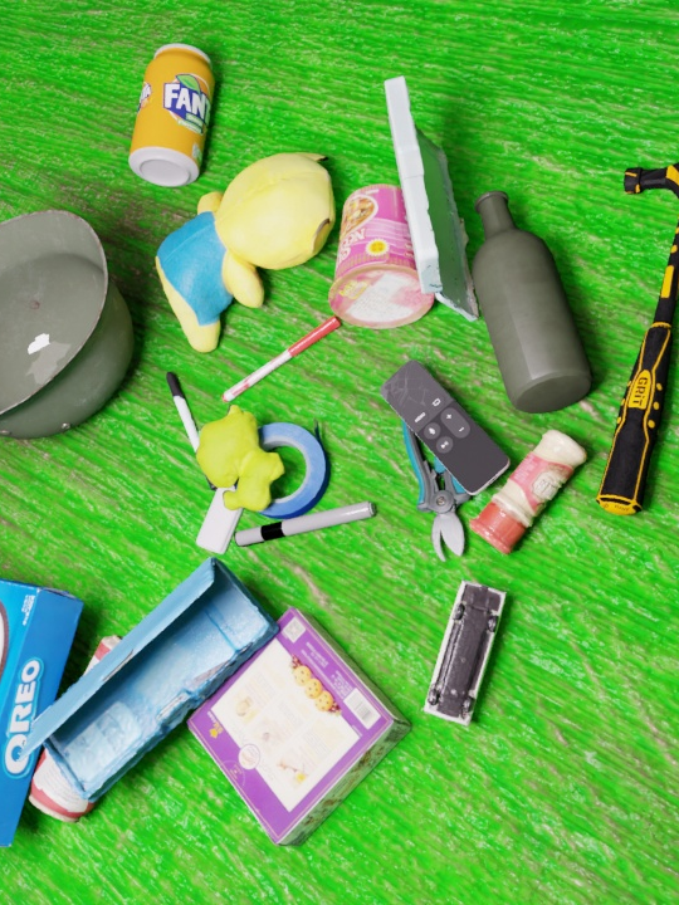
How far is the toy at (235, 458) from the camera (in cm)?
108.1
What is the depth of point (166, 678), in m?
0.943
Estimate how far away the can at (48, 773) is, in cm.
108.2
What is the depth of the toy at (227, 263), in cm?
117.4
